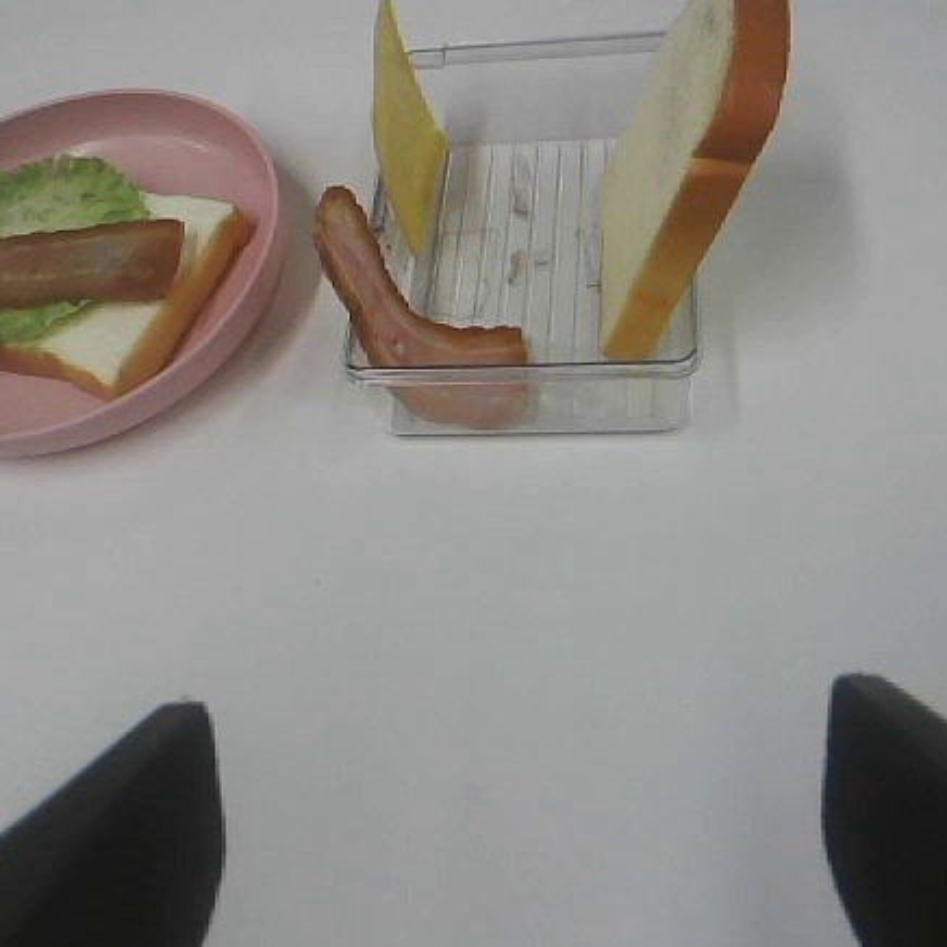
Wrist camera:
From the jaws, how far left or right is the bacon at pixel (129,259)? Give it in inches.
6.0 in left
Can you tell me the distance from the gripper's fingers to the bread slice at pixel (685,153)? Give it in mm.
~295 mm
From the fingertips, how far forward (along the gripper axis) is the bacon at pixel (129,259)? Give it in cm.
~37.1 cm
